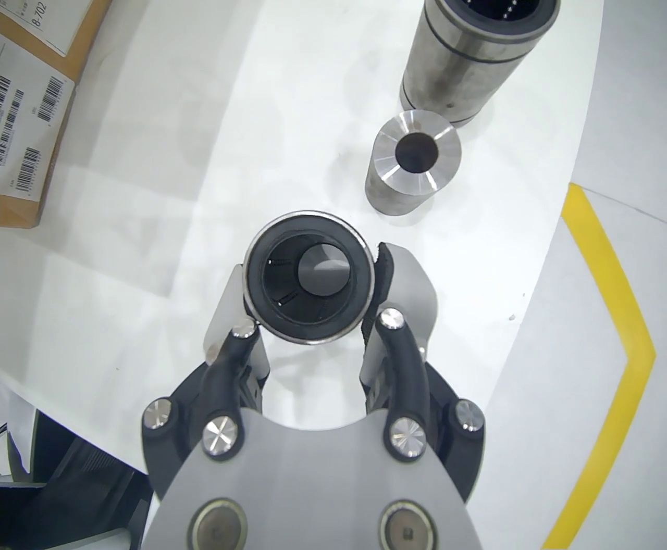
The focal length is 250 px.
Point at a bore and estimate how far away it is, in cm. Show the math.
Location: (412, 162)
Endpoints: (395, 152), (438, 152)
Size in pixels = 438 - 395 = 43 px
Actual size ≈ 1.9 cm
Depth = focal length · actual size / size in pixels = 250 · 1.9 / 43 = 11.0 cm
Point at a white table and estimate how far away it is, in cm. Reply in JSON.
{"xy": [156, 220], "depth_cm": 17.6}
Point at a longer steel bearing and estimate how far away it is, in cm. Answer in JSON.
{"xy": [477, 53], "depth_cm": 9.0}
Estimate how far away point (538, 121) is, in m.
0.141
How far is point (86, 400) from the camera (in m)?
0.184
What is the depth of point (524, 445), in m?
0.701
